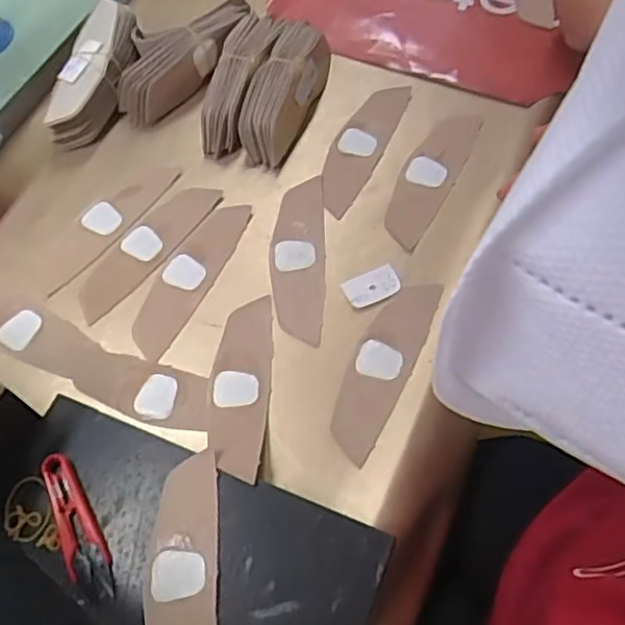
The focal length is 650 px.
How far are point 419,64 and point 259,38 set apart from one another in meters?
0.176

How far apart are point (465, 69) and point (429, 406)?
1.246 ft

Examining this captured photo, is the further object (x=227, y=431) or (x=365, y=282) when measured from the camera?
(x=365, y=282)

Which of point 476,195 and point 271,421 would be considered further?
point 476,195

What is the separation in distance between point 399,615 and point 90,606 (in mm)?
236

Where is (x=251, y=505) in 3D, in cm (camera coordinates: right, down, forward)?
(-4.6, 14.6, 49.0)

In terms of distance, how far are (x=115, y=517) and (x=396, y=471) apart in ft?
0.723

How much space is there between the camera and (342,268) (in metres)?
0.609

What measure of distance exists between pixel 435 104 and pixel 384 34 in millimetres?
126

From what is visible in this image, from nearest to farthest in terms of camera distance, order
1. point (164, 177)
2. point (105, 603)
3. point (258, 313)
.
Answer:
point (105, 603)
point (258, 313)
point (164, 177)

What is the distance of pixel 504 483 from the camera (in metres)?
0.613

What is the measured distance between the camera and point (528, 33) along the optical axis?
2.373 feet

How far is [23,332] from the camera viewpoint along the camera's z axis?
58.8 centimetres

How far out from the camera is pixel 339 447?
1.737ft

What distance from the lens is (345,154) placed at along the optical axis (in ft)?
2.174

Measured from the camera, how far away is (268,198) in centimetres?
64.2

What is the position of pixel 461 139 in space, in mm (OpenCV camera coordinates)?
(152, -176, 661)

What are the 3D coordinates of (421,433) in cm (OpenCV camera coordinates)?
(9.0, 10.1, 53.8)

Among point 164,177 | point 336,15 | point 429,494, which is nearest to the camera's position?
point 429,494

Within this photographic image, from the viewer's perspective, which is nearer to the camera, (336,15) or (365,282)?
(365,282)

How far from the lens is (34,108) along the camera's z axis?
70.1 centimetres

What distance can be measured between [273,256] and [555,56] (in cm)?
38.5

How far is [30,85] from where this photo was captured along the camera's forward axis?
2.293ft
